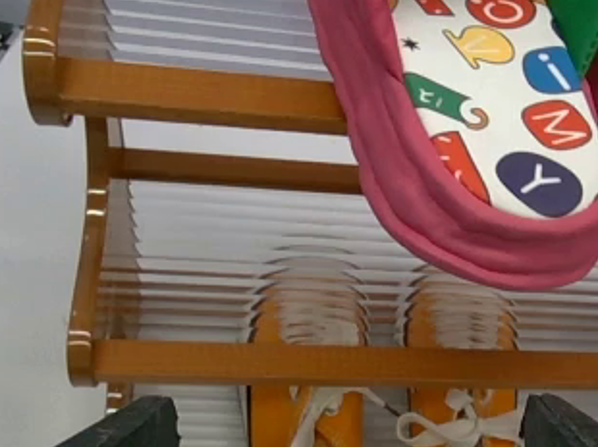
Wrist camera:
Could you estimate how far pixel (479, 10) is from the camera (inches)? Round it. Close to 11 inches.
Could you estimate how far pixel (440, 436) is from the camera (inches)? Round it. Close to 17 inches.
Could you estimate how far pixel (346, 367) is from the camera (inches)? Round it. Close to 15 inches.
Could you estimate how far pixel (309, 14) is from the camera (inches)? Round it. Close to 13 inches.
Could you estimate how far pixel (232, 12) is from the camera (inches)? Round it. Close to 13 inches.
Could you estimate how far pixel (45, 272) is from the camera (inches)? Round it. Close to 23 inches.
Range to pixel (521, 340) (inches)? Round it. Maybe 21 inches.
